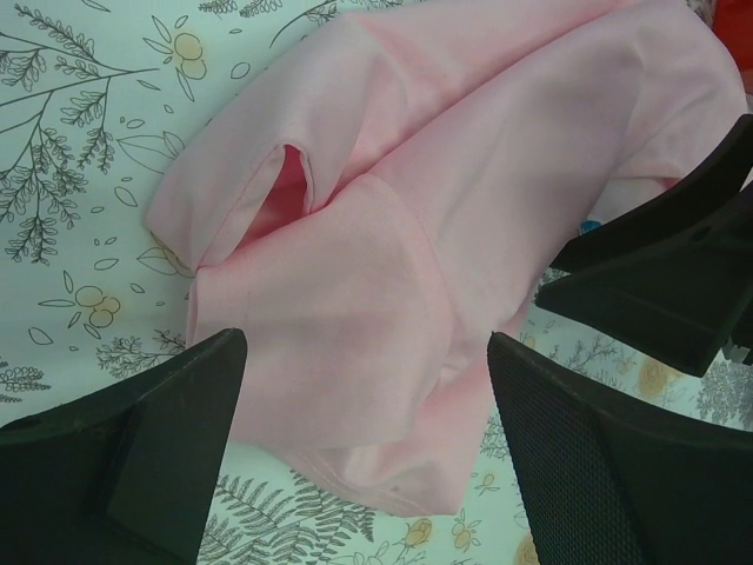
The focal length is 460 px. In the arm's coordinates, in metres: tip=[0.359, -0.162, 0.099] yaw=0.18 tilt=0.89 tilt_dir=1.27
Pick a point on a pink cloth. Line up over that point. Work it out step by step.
Pink cloth: at (370, 212)
Spot straight below the gripper: (311, 319)
Offset right in the image ~ 0.022 m
Offset up in the image ~ 0.043 m
Image right, in the arm's axes = (cos(yaw), sin(yaw)) = (cos(0.18), sin(0.18)) = (0.984, 0.179)
Image up, in the arm's axes = (-sin(yaw), cos(yaw)) = (-0.179, 0.984)
Move = offset right * image right + offset up * image up = 0.022 * (0.984, 0.179) + 0.043 * (-0.179, 0.984) = (0.014, 0.046) m
Target = tip + move = (0.359, -0.162) + (0.014, 0.046) = (0.373, -0.116) m
Distance to move = sqrt(0.014**2 + 0.046**2) = 0.048 m
Lined up to begin with (within 0.02 m)? 0.048 >= 0.02, so no
